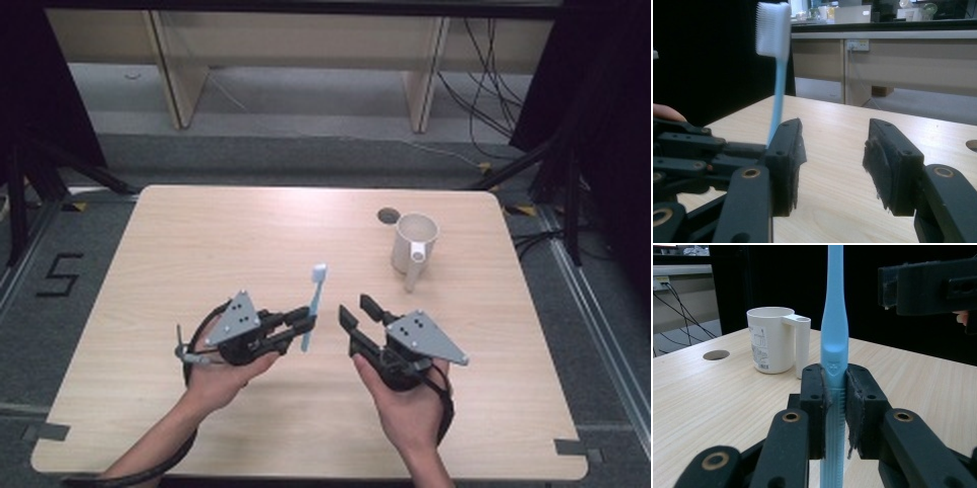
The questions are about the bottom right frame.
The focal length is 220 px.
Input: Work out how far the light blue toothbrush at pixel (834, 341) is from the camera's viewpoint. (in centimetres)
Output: 8.6cm.
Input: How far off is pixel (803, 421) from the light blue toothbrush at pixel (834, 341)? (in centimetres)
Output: 3.5cm.
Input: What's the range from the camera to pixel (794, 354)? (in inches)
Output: 15.2in.
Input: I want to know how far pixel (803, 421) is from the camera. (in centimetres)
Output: 6.6cm.
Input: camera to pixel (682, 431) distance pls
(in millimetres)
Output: 247mm.
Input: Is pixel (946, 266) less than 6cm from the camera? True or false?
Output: False.
